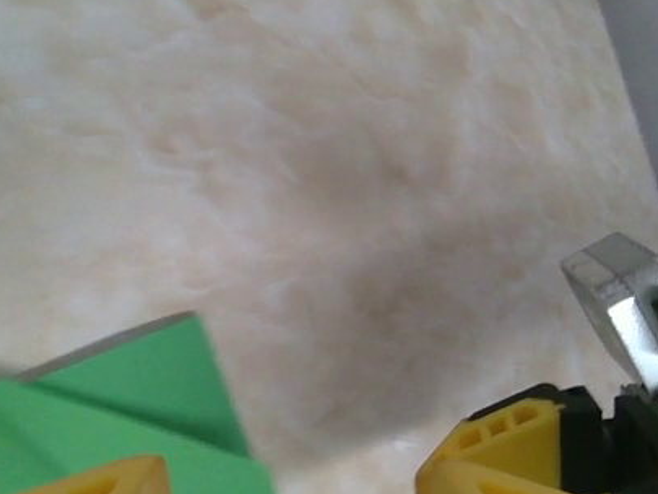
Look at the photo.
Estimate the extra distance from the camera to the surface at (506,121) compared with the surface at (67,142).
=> The additional distance from the camera to the surface at (506,121), beyond the surface at (67,142), is 231 millimetres.
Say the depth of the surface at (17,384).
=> From where the picture was taken, the surface at (17,384) is about 207 millimetres away.
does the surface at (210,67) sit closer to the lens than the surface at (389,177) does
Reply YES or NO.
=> YES.
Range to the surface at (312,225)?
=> Seen from the camera, the surface at (312,225) lies at a depth of 323 millimetres.
